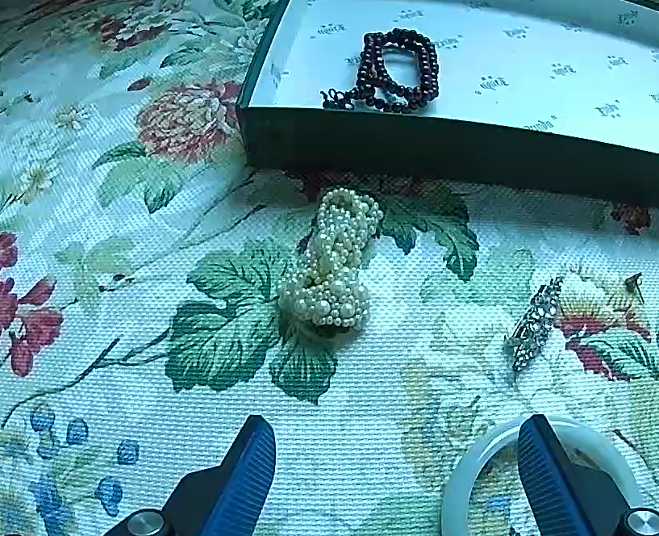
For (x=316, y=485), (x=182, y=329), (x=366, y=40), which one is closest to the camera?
(x=316, y=485)

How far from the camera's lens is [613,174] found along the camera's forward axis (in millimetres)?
198

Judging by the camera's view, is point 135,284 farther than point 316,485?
Yes

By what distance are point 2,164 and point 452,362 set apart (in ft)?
0.87

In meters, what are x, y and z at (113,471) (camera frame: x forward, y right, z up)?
(0.149, -0.077, -0.068)

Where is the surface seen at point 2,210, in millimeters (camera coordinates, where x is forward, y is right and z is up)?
(220, -174, 33)

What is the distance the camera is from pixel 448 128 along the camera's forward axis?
0.19m

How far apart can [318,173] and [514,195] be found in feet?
0.30

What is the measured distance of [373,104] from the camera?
242 millimetres

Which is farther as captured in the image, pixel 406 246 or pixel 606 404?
pixel 406 246

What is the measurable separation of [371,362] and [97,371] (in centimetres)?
10.3

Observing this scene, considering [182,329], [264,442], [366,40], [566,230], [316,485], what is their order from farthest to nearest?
[366,40], [566,230], [182,329], [316,485], [264,442]

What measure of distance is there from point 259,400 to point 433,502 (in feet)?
0.22

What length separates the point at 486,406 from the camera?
0.16 meters

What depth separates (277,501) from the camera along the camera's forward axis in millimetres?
145

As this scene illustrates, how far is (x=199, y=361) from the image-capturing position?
0.567ft

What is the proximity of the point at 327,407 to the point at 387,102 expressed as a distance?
161mm

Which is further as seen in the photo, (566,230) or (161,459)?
(566,230)

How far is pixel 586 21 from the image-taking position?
319 millimetres

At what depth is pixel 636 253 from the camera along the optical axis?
0.643 feet

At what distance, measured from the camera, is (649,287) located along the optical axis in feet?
0.61

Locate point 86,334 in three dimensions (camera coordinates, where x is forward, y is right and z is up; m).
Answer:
(0.180, -0.097, -0.024)

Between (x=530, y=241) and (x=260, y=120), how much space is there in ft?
0.41
